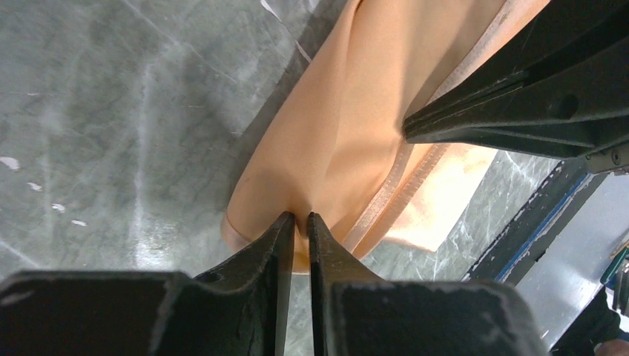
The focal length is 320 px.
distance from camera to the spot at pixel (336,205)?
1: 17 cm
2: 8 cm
1
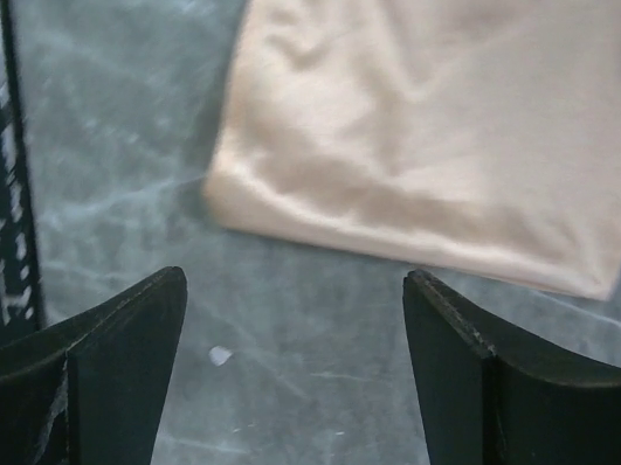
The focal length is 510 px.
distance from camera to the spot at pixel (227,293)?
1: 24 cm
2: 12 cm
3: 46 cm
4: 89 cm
1
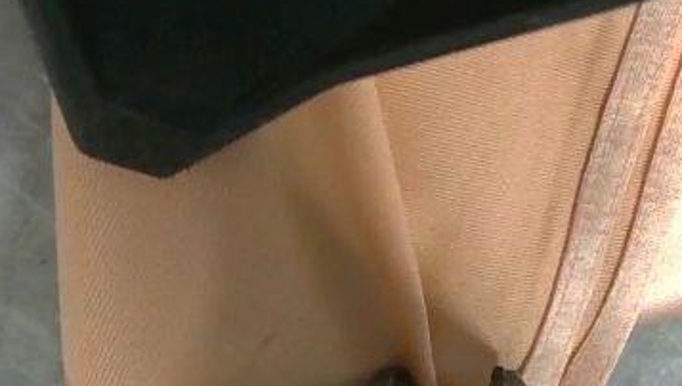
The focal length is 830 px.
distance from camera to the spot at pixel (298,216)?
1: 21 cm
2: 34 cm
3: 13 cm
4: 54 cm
3
